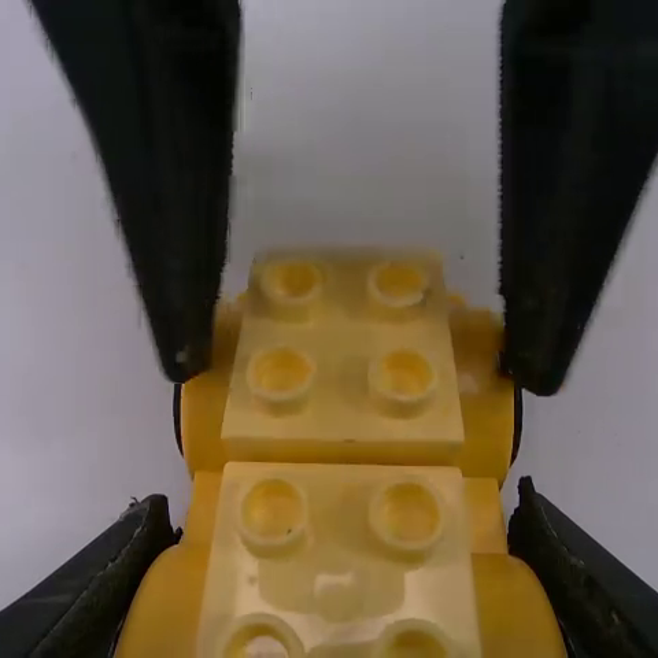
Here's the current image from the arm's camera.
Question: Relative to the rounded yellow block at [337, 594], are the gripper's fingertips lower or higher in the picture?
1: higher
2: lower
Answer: 1

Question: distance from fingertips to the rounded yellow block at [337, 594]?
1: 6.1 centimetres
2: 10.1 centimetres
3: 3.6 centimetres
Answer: 3

